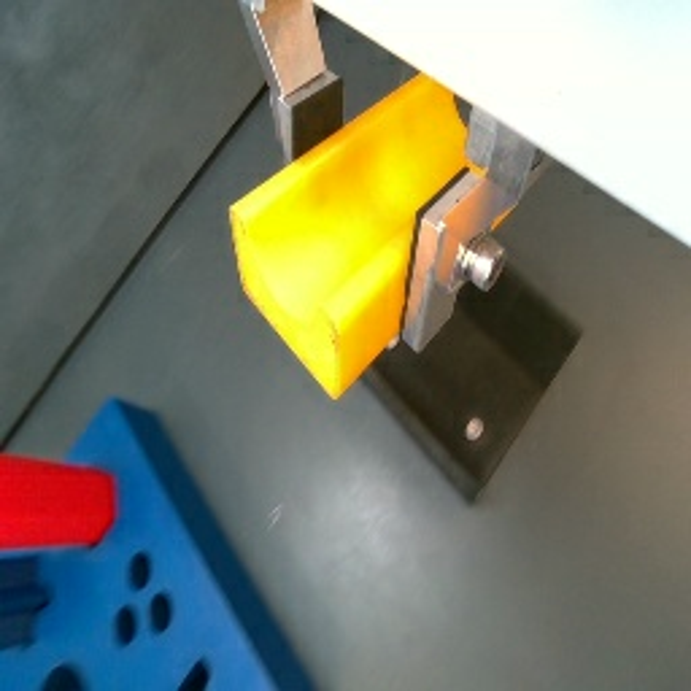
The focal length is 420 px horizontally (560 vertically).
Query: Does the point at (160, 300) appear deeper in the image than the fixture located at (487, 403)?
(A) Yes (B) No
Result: (A) Yes
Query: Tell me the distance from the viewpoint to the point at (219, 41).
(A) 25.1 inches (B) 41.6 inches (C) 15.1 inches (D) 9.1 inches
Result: (C) 15.1 inches
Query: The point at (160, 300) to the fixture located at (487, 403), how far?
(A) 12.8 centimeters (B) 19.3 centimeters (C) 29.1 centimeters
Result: (C) 29.1 centimeters
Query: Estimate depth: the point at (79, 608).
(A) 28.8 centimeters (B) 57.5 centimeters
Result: (A) 28.8 centimeters
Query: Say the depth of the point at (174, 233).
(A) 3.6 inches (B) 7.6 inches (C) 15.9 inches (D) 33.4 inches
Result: (C) 15.9 inches
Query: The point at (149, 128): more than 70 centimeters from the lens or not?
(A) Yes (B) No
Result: (B) No
